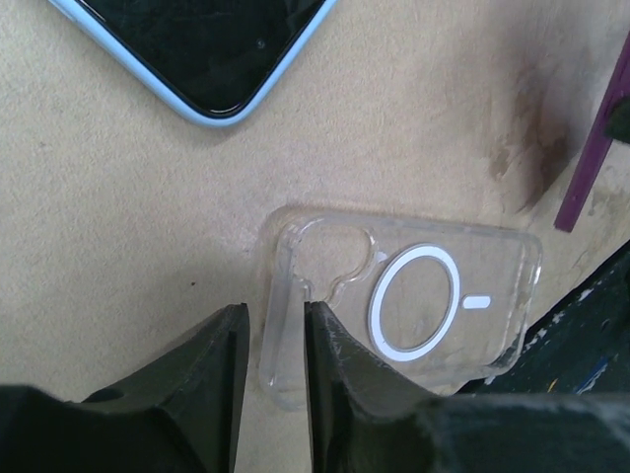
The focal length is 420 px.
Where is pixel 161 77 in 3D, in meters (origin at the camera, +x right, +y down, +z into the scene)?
(-0.041, -0.042, 0.111)

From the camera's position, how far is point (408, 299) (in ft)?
0.631

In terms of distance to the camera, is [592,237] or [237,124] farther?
[592,237]

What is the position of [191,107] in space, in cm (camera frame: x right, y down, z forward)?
(-3.4, -3.6, 11.6)

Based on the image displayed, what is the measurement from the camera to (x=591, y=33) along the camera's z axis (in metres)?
0.224

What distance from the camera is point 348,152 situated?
0.529ft

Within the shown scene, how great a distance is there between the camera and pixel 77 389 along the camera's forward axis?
4.98 inches

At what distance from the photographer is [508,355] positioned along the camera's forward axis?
0.239 meters

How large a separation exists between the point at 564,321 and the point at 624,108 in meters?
0.158

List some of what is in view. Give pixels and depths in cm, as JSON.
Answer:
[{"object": "table", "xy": [23, 197], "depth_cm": 11.0}, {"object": "case", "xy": [486, 266], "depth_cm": 21.6}]

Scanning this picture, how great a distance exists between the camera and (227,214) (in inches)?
5.56

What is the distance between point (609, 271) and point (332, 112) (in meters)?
0.231

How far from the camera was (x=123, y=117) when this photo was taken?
0.392 ft

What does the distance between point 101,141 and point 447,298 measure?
16.2 cm

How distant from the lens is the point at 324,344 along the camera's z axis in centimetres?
10.2

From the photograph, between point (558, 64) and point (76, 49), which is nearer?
point (76, 49)

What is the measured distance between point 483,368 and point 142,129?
8.11 inches

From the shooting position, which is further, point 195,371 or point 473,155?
point 473,155
